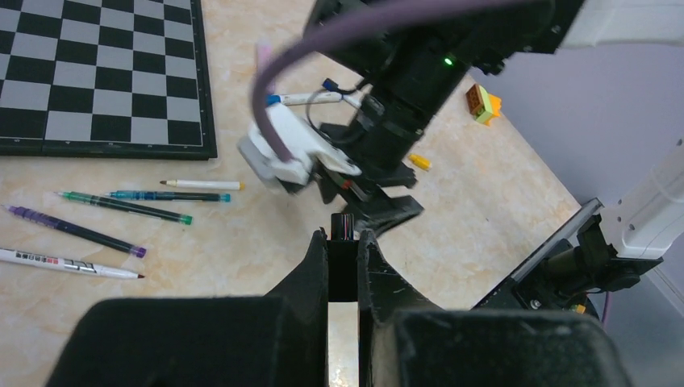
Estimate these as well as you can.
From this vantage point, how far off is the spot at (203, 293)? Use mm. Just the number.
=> 340
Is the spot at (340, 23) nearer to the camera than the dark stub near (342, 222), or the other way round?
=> dark stub near (342, 222)
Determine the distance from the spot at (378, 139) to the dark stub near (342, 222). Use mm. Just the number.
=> 147
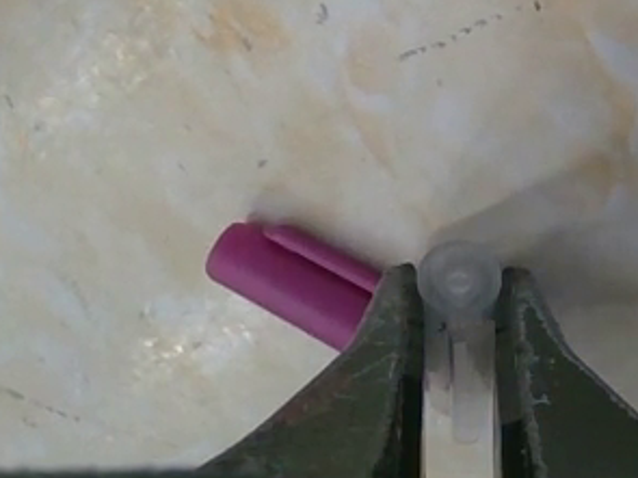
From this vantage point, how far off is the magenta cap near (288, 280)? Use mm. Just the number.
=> 162
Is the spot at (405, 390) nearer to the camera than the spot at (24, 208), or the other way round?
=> spot at (405, 390)
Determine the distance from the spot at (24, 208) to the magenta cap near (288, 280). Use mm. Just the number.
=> 62
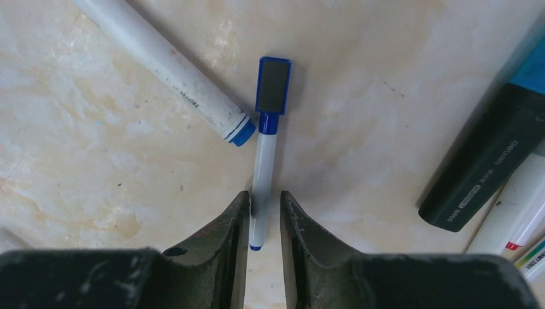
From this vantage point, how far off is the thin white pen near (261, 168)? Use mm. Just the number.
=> 137
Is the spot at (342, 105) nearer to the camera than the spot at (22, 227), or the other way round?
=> spot at (342, 105)
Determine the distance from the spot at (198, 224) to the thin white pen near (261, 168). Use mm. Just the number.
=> 57
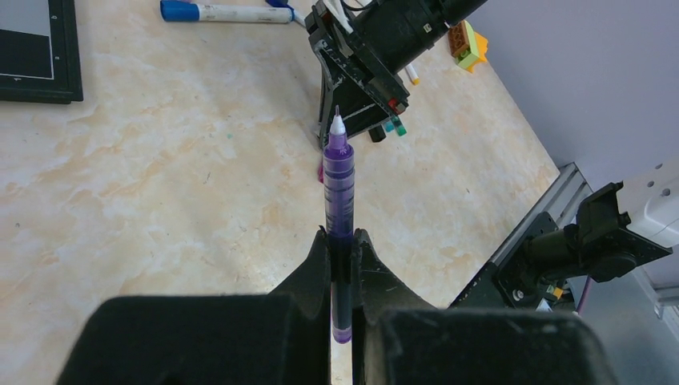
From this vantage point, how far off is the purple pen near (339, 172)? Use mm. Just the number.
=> 103
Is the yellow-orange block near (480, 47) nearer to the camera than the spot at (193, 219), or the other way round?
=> spot at (193, 219)
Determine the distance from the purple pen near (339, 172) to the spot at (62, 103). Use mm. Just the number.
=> 259
